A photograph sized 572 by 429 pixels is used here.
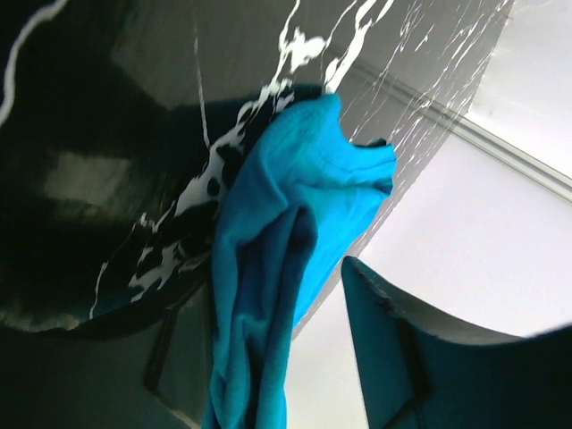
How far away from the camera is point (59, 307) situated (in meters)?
0.088

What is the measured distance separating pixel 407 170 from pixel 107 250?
434 millimetres

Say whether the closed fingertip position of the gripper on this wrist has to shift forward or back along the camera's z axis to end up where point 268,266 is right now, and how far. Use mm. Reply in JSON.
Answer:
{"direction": "back", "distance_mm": 34}

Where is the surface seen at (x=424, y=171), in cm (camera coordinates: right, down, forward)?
(28.0, -9.5, 70.7)

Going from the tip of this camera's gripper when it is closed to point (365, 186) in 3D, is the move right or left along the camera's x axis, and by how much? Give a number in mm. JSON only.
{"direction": "right", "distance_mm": 50}

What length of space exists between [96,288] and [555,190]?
0.765m

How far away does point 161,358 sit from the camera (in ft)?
0.252

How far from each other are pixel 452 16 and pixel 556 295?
25.52 inches

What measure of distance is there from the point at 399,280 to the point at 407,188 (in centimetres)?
21.6

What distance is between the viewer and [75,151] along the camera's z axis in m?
0.065

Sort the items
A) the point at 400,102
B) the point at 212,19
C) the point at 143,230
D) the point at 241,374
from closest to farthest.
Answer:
the point at 212,19 → the point at 143,230 → the point at 241,374 → the point at 400,102

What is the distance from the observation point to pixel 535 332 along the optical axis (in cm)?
64.7

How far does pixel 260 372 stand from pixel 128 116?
0.326 ft

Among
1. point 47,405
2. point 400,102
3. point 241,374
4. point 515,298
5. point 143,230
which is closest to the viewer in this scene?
point 47,405

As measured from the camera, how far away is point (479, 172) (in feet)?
2.218

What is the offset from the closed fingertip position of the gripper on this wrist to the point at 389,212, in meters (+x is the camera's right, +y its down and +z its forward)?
(0.188, -0.029, 0.487)

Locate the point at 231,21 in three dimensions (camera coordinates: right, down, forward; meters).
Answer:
(-0.012, -0.042, 0.075)

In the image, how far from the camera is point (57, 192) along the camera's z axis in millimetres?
67

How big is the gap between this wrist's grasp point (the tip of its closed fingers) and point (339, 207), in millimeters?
49

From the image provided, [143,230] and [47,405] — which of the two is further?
[143,230]

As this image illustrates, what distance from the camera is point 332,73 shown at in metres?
0.127

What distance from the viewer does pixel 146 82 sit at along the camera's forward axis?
68mm

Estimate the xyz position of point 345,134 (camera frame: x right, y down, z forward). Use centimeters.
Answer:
(3.0, -4.3, 17.9)

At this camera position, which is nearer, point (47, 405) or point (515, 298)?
point (47, 405)

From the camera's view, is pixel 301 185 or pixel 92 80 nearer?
pixel 92 80

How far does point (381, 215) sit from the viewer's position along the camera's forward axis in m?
0.573
